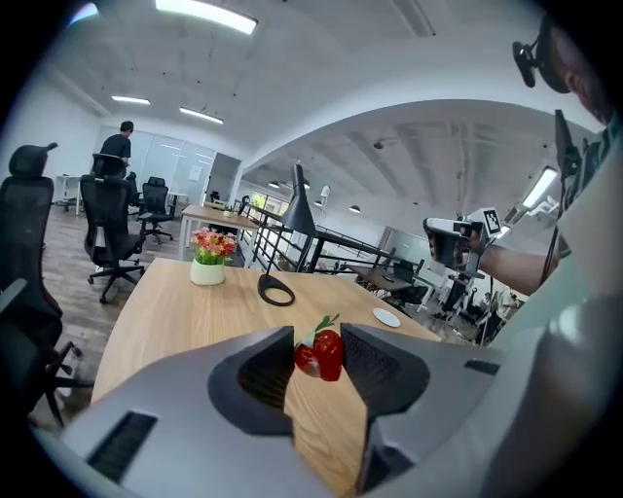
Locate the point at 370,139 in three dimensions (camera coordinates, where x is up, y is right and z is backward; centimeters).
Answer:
(291.4, 145.5, -310.9)

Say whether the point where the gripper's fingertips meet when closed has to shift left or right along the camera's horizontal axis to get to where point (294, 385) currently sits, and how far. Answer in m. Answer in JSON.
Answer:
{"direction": "left", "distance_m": 0.049}

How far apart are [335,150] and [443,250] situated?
5.097 meters

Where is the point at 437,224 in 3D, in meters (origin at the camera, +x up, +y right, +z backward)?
(0.058, 0.253, -0.247)

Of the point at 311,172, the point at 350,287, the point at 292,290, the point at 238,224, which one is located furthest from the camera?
the point at 311,172

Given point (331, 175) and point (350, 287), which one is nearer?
point (350, 287)

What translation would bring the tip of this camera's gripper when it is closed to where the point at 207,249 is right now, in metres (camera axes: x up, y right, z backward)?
(0.062, -0.329, -0.279)

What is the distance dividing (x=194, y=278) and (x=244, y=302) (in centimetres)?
20.1

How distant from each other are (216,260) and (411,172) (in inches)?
205.42

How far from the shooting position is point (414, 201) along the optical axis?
5.495m

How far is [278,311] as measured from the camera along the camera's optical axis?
483mm

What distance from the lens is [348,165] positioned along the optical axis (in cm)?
486.5

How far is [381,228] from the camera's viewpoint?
672.8cm

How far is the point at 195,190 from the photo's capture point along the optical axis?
3.707 m

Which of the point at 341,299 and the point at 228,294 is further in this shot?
the point at 341,299

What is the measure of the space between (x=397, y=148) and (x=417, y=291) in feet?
11.191

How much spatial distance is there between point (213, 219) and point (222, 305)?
63.15 inches

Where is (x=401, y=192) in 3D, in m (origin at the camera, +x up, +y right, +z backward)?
(2.458, 3.567, -5.234)

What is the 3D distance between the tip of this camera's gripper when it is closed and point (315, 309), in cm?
49.9

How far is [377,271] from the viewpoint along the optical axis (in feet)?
6.562

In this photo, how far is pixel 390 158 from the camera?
3.486 metres

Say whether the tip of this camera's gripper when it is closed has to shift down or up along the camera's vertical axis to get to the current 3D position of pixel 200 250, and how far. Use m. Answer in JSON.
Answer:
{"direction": "up", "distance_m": 0.059}

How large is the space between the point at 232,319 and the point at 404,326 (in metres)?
0.788

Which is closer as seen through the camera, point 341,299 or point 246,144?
point 341,299

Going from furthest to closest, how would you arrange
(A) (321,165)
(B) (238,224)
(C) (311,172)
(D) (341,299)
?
(C) (311,172) > (A) (321,165) > (B) (238,224) > (D) (341,299)

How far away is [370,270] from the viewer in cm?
190.6

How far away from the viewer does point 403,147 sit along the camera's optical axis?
2.808 m
